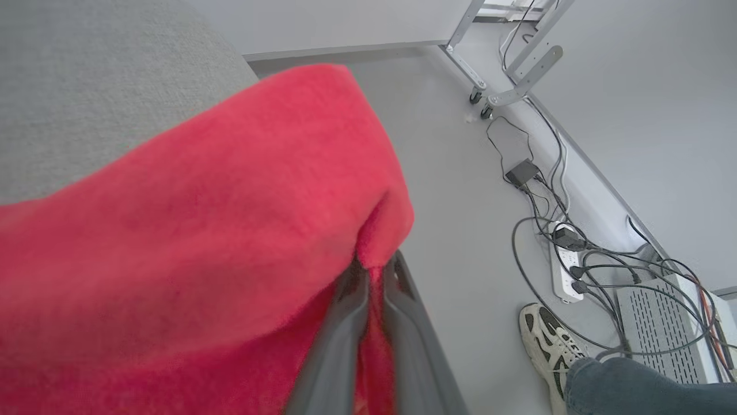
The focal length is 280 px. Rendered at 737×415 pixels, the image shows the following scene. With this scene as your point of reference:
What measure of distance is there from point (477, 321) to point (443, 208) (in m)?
0.217

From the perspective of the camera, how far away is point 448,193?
1.974 feet

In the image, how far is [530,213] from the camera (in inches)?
25.08

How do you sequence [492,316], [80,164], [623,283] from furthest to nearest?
[623,283] > [492,316] > [80,164]

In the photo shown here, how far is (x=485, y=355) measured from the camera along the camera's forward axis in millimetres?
461

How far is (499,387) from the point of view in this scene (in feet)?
1.460

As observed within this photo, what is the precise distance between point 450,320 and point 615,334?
380 mm

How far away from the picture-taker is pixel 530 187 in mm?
681

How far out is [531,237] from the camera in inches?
23.75

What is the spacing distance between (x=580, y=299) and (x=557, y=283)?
0.058 metres

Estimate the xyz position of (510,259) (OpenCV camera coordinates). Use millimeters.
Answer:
(282, 103, 562)

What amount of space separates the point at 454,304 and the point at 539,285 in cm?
20.5

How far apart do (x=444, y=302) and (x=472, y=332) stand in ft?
0.216

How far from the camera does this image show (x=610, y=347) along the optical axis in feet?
1.755

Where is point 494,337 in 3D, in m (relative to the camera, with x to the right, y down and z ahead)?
(0.213, 0.221, 0.477)

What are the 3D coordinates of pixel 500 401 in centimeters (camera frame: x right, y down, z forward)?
(20.5, 30.3, 43.3)

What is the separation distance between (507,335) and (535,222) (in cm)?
27.2

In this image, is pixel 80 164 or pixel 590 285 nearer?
pixel 80 164

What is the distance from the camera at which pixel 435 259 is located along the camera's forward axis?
1.682 feet

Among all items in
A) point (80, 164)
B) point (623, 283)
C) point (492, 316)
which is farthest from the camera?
point (623, 283)

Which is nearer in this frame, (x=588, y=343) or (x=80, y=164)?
(x=80, y=164)

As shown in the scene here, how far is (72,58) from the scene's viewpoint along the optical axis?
0.631ft

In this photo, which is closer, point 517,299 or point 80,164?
point 80,164
